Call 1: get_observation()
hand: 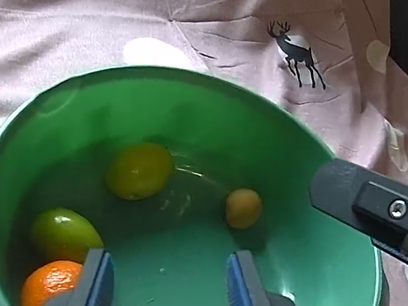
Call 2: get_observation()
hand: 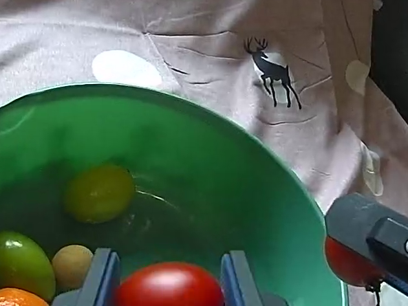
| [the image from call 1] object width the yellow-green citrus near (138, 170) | 4.6 centimeters. |
